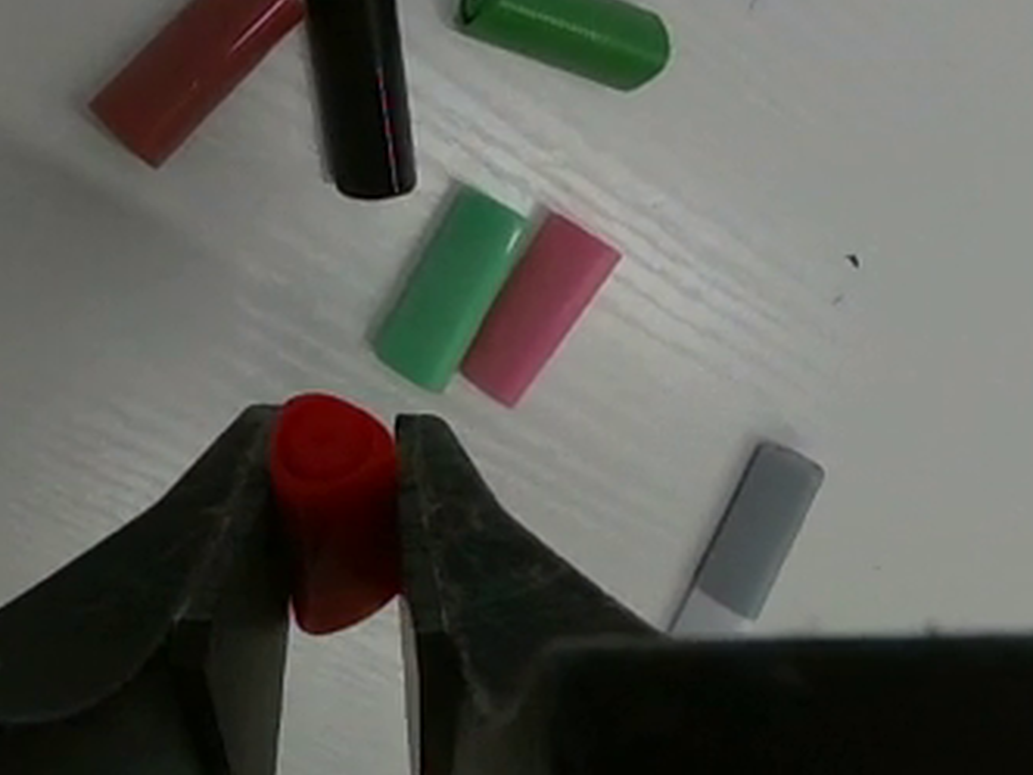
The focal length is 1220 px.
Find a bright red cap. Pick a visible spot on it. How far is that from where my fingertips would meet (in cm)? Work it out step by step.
Where the fingertips would meet: at (343, 434), depth ≈ 14.9 cm
Bright red cap: at (331, 452), depth ≈ 12.0 cm
Forward = object depth - fingertip depth = 12.0 - 14.9 = -2.9 cm
Right of the fingertips ≈ 0.0 cm
Down from the fingertips ≈ -0.1 cm
Distance = √(forward² + right² + down²) = √((-2.9)² + 0.0² + (-0.1)²) = 2.9 cm
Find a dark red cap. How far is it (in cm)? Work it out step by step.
Pixel: (241, 17)
Edges: (167, 26), (231, 90)
Size in the image = √((231 - 167)² + (90 - 26)²) = 91 px
Physical size ≈ 1.2 cm
Depth = focal length × physical size / size in the image = 1220 × 1.2 / 91 = 16.1 cm
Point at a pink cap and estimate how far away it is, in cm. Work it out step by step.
Pixel: (564, 266)
Edges: (482, 390), (587, 232)
Size in the image = √((587 - 482)² + (390 - 232)²) = 190 px
Physical size ≈ 3.0 cm
Depth = focal length × physical size / size in the image = 1220 × 3.0 / 190 = 19.3 cm
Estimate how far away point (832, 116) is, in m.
0.205
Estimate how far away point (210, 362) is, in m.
0.182
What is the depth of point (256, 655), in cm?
10.4
